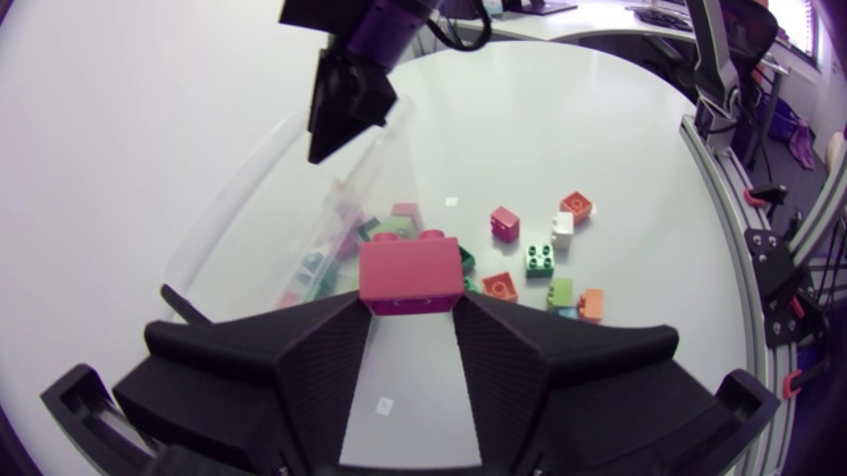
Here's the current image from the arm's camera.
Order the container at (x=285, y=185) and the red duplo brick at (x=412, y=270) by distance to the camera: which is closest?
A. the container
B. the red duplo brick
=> B. the red duplo brick
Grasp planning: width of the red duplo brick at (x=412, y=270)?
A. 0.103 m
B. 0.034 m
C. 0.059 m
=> B. 0.034 m
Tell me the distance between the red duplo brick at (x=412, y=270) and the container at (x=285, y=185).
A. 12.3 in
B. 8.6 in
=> A. 12.3 in
